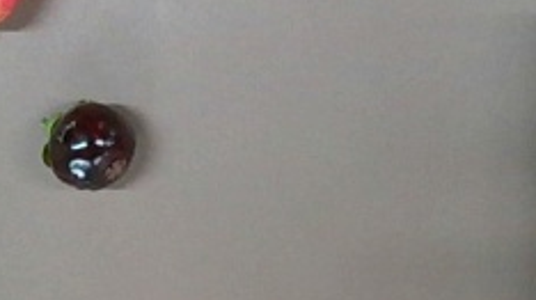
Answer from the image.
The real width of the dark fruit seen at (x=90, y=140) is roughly 2.3 in.
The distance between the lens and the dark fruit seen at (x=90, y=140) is 23.6 in.
